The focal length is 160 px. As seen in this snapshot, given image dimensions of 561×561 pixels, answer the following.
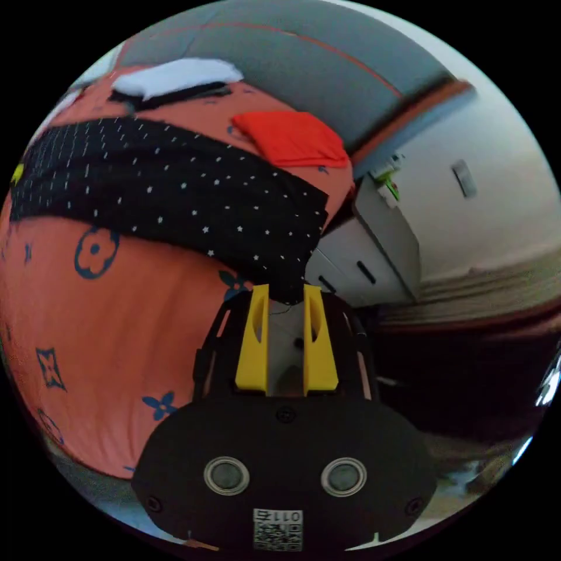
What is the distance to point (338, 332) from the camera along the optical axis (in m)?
0.08

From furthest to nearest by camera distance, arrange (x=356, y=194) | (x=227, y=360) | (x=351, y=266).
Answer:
(x=351, y=266)
(x=356, y=194)
(x=227, y=360)

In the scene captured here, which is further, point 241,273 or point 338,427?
point 241,273

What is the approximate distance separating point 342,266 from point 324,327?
675 mm

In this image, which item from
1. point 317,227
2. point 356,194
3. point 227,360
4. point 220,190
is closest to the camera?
point 227,360

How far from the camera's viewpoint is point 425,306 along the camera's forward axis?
834 mm

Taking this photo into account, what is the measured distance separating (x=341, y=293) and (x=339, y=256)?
0.28 meters

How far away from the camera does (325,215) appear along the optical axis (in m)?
0.29

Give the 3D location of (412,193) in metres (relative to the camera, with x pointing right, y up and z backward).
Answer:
(0.650, 0.467, -0.586)

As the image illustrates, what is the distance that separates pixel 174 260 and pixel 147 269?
0.04 m

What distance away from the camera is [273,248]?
23.2 centimetres

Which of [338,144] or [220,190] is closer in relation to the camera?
[220,190]

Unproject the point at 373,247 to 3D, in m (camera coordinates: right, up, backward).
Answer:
(0.325, 0.140, -0.521)

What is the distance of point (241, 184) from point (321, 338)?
24.7 cm

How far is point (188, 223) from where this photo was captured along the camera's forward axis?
176 millimetres

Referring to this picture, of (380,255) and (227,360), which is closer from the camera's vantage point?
(227,360)

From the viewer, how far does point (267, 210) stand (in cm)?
23.6

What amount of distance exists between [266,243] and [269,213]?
52 millimetres

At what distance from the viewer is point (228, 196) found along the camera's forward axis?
208 millimetres

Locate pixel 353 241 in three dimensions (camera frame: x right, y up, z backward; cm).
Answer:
(26.4, 16.8, -55.8)

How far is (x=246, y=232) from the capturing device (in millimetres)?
212

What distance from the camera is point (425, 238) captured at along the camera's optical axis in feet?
2.41
